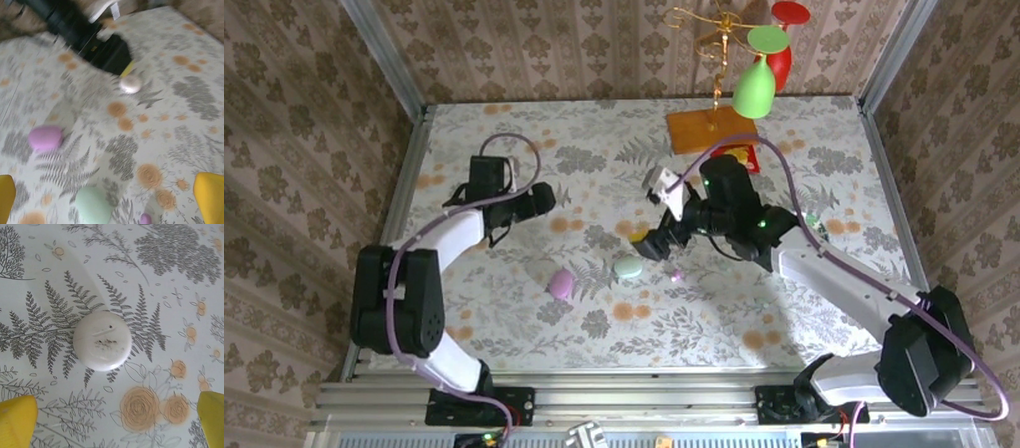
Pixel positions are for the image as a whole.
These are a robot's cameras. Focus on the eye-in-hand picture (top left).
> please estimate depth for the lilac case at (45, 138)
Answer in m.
0.321 meters
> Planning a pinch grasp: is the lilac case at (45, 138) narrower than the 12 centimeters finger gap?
yes
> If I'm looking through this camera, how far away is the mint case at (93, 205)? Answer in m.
0.258 meters
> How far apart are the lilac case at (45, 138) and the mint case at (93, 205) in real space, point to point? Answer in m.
0.137 meters
